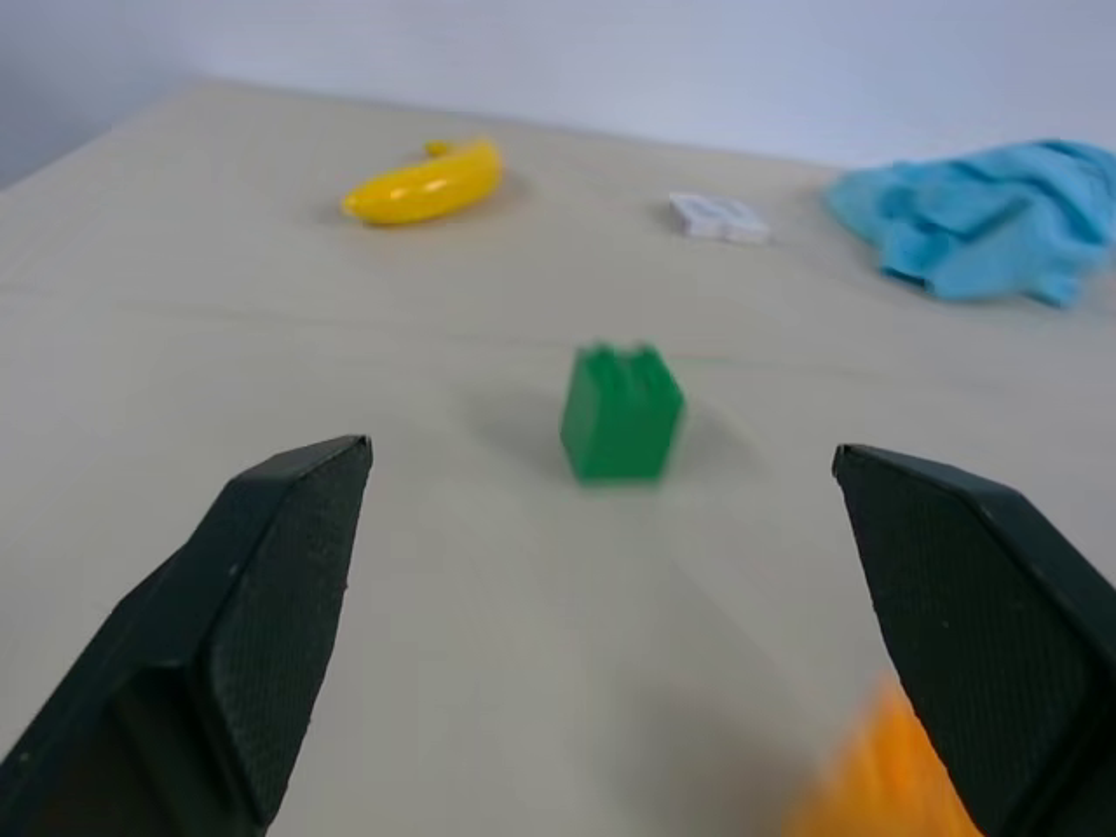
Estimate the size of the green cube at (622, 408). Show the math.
Physical size ≈ 4.5 cm
Edges: (618, 480), (627, 350)
Apparent size = √((627 − 618)² + (480 − 350)²) = 130 px
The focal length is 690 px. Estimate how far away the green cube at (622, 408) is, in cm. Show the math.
Depth = focal length × physical size ÷ apparent size = 690 × 4.5 ÷ 130 = 23.9 cm
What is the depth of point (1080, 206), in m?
0.440
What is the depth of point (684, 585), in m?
0.200
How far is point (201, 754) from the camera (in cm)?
6.0
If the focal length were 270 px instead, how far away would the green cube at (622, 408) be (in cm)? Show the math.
Depth = focal length × physical size ÷ apparent size = 270 × 4.5 ÷ 130 = 9.3 cm
